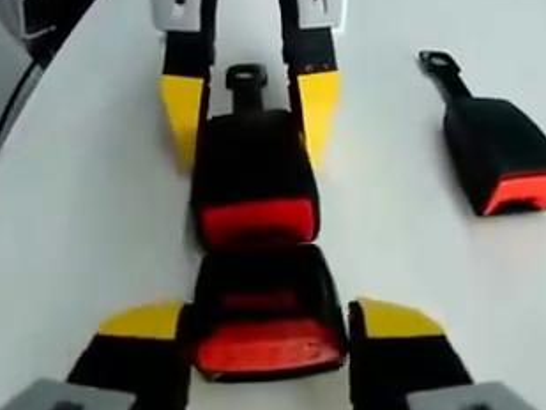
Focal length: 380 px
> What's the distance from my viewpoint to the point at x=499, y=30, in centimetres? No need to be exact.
29 cm
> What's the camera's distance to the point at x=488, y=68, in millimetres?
246 mm
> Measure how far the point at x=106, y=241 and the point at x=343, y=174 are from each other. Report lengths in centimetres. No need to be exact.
12 cm
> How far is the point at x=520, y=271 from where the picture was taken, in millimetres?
142 mm
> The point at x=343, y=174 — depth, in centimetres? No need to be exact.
19 cm
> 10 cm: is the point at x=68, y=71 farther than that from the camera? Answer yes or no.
yes
